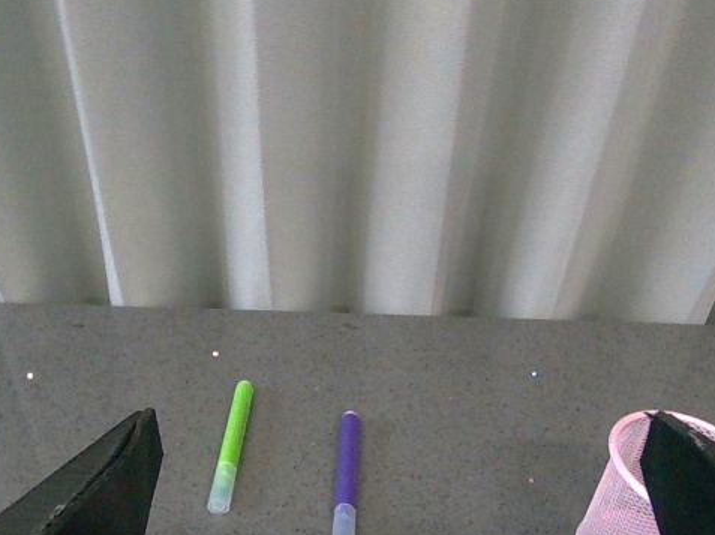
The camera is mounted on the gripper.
**Question:** Robot, how far forward along the gripper's axis is the purple pen from your fingertips?
**Answer:** roughly 24.0 cm

**Question:** How much should the hand move in the plane at right angles to the fingers to point right at the purple pen?
**Answer:** 0.4 cm left; 26.3 cm down

